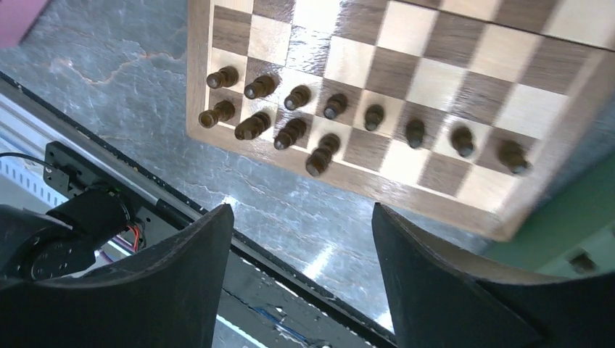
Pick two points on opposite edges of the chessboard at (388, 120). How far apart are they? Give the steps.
Physical span ≈ 29.9 cm
Edges: (186, 120), (594, 120)
Apparent span = 594 - 186 = 408 px
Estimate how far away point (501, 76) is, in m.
0.197
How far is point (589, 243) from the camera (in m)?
0.194
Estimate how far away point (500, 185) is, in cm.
22.7
